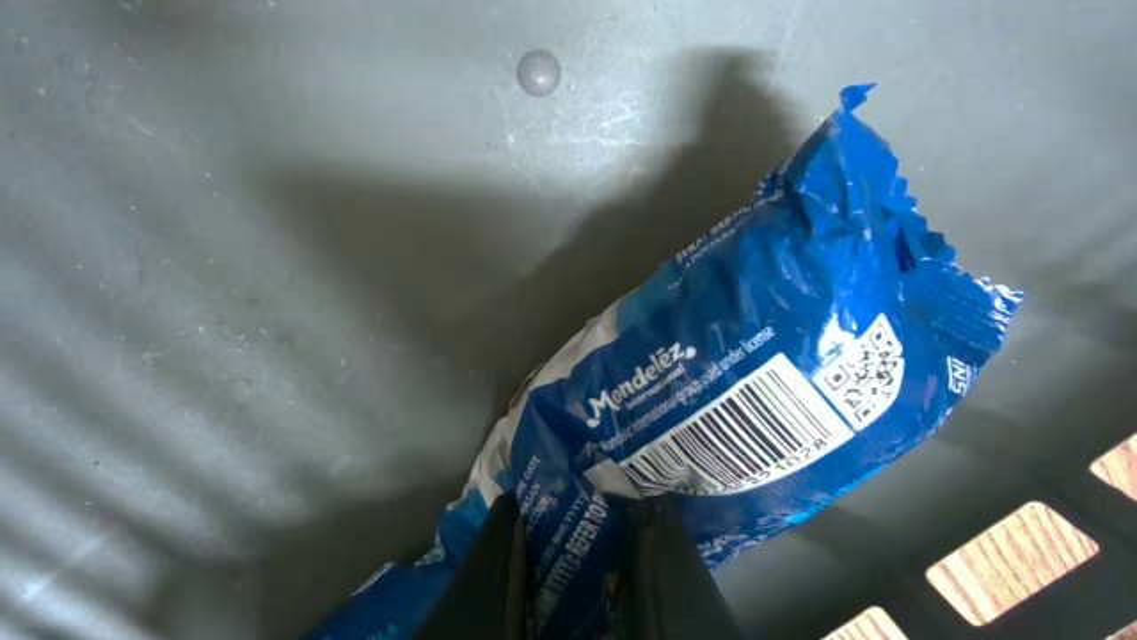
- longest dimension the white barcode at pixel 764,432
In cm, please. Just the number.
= 2.4
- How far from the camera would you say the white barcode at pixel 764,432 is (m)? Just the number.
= 0.078
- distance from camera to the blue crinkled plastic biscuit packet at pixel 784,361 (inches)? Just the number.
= 2.9
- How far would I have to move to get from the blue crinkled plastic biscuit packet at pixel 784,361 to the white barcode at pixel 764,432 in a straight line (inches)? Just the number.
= 0.4
